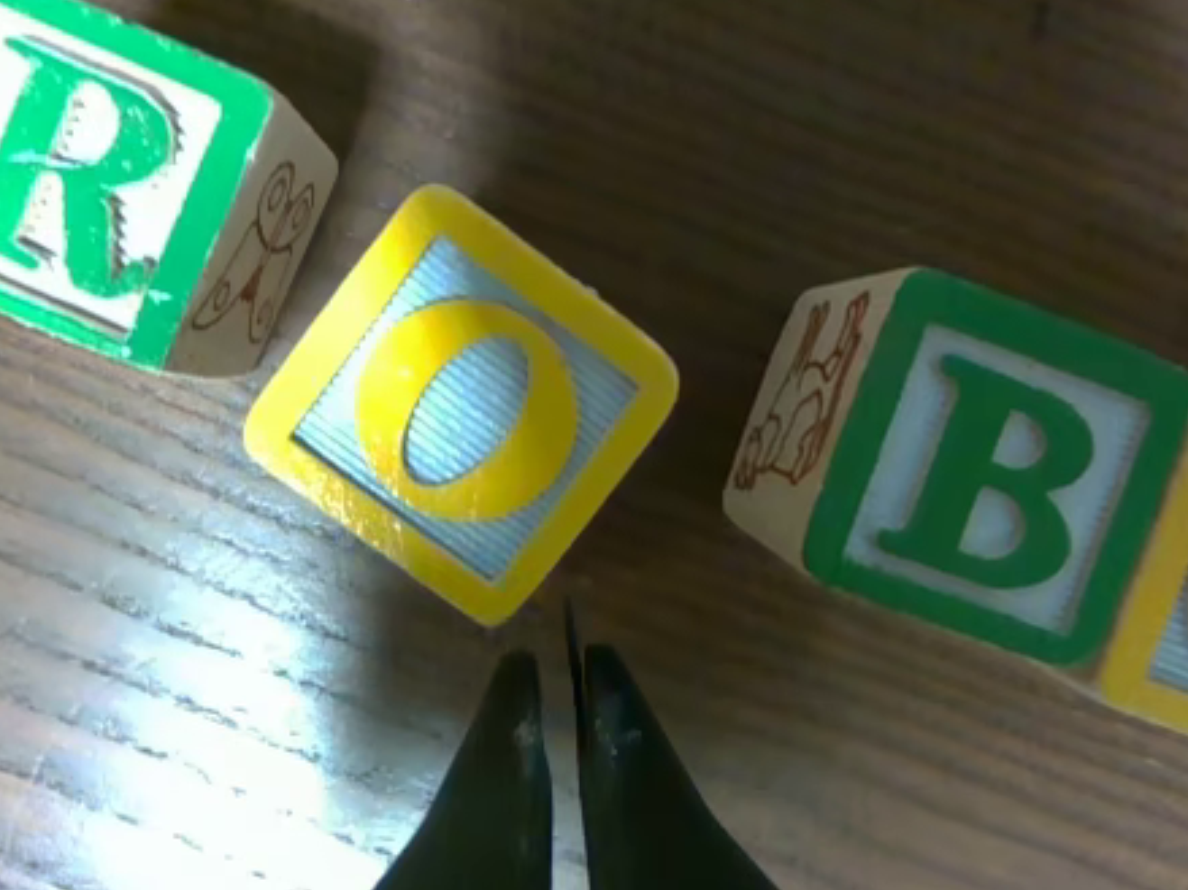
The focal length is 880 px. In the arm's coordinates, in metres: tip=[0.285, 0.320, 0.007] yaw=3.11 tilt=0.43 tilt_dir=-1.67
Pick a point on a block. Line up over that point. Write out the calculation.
Block: at (96, 182)
Where the gripper would land: (536, 687)
Offset right in the picture ≈ -0.040 m
Offset up in the picture ≈ 0.055 m
Picture right, in the arm's axes = (cos(yaw), sin(yaw)) = (cos(3.11), sin(3.11)) = (-1.000, 0.032)
Picture up, in the arm's axes = (-sin(yaw), cos(yaw)) = (-0.032, -1.000)
Move = offset right · picture right + offset up · picture up = -0.040 · (-1.000, 0.032) + 0.055 · (-0.032, -1.000) = (0.038, -0.056) m
Target = tip + move = (0.285, 0.320) + (0.038, -0.056) = (0.323, 0.264) m
Distance to move = √(0.038² + (-0.056)²) = 0.068 m
Lined up to begin with (within 0.02 m)? 0.068 ≥ 0.02, so no
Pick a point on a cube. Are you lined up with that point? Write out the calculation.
Cube: at (956, 458)
Where the gripper would land: (536, 687)
Offset right in the picture ≈ 0.037 m
Offset up in the picture ≈ 0.031 m
Picture right, in the arm's axes = (cos(yaw), sin(yaw)) = (cos(3.11), sin(3.11)) = (-1.000, 0.032)
Picture up, in the arm's axes = (-sin(yaw), cos(yaw)) = (-0.032, -1.000)
Move = offset right · picture right + offset up · picture up = 0.037 · (-1.000, 0.032) + 0.031 · (-0.032, -1.000) = (-0.038, -0.030) m
Target = tip + move = (0.285, 0.320) + (-0.038, -0.030) = (0.247, 0.290) m
Distance to move = √((-0.038)² + (-0.030)²) = 0.048 m
Lined up (within 0.02 m)? 0.048 ≥ 0.02, so no
